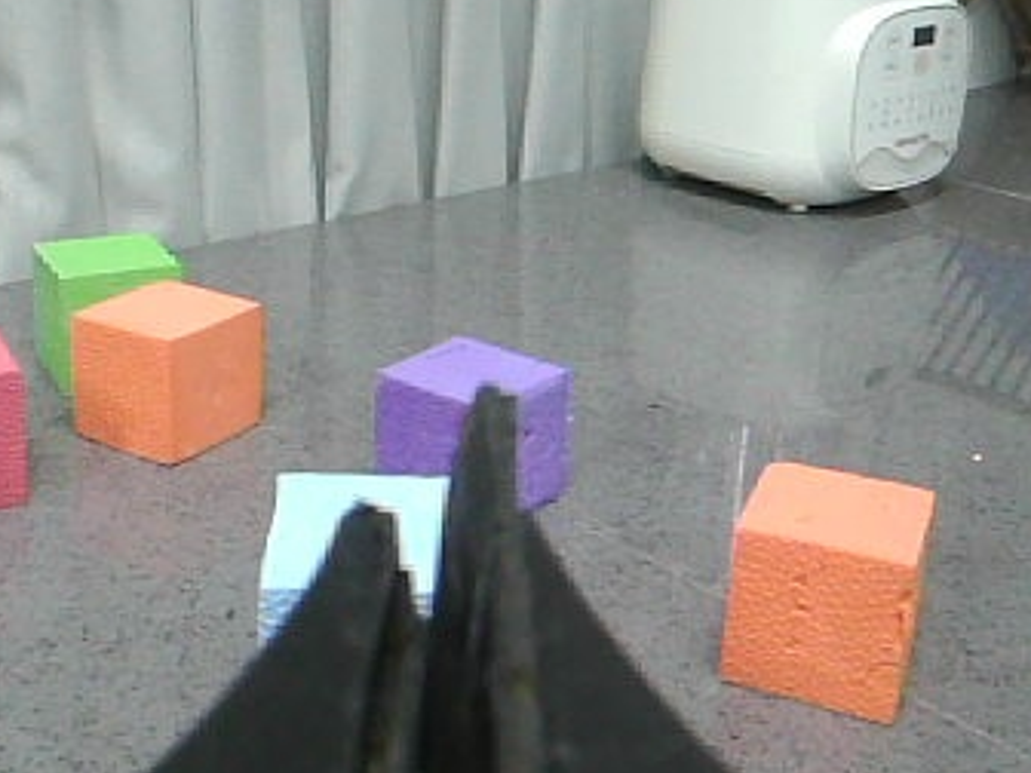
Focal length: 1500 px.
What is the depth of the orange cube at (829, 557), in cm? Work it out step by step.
Physical size ≈ 8.0 cm
Opposite edges: (803, 698), (845, 475)
Size in pixels = sqrt((845 - 803)^2 + (698 - 475)^2) = 227 px
Depth = focal length * physical size / size in pixels = 1500 * 8.0 / 227 = 52.9 cm
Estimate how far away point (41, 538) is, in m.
0.603
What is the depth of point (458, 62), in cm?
109.1
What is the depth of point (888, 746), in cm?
49.5
